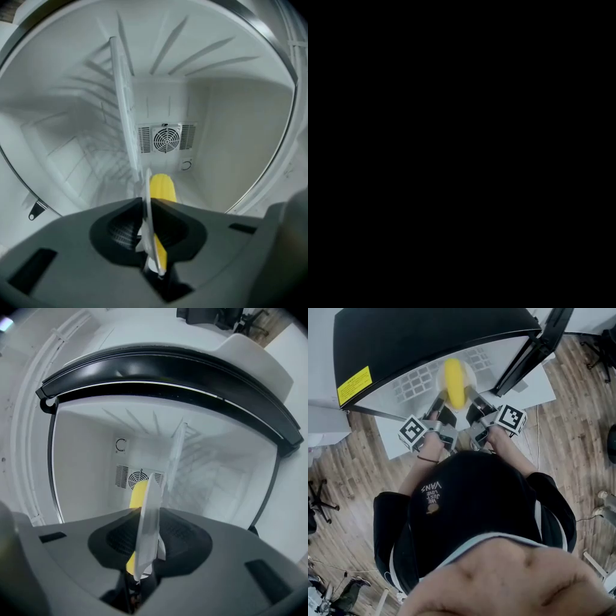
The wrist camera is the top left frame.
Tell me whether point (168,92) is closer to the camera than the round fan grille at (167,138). yes
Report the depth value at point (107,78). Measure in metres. ~0.157 m
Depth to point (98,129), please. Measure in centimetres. ~23.1 cm
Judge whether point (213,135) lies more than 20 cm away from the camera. yes
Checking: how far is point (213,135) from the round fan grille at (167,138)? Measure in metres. ~0.141 m
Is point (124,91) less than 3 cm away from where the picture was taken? no
